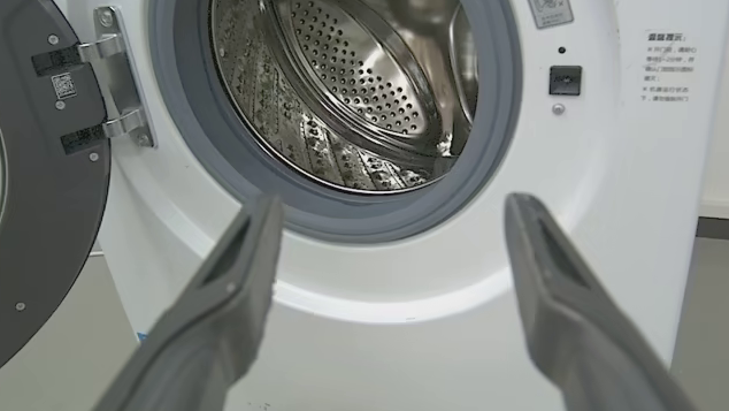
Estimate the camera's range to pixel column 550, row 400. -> The z-distance from the camera to pixel column 550, row 400 is 542 millimeters.
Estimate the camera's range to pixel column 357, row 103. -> The z-distance from the camera to pixel column 357, row 103 is 894 millimeters.
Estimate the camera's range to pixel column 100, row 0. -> The z-distance from the camera to pixel column 100, row 0 is 525 millimeters.
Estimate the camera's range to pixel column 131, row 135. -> The z-distance from the camera to pixel column 131, row 135 is 581 millimeters.
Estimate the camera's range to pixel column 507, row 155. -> The z-distance from the camera to pixel column 507, row 155 is 456 millimeters.
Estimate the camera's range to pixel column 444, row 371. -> The z-distance from the camera to pixel column 444, row 371 is 573 millimeters.
